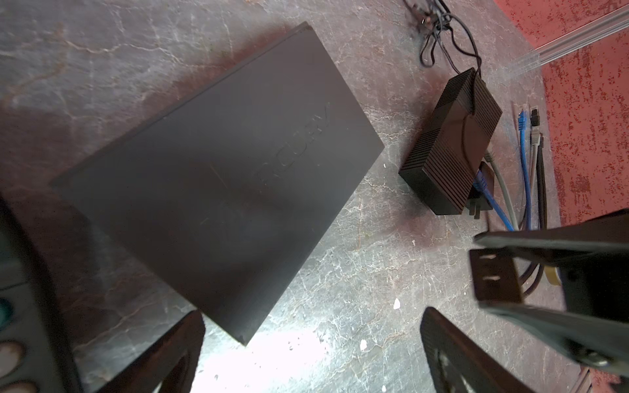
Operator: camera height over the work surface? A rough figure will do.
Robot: 14 cm
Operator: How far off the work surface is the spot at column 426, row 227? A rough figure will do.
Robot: 0 cm
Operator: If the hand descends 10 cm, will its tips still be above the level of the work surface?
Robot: no
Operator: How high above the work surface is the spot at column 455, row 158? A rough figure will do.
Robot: 3 cm
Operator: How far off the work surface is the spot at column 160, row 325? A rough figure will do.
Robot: 0 cm
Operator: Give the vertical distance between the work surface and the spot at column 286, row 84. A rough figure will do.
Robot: 3 cm
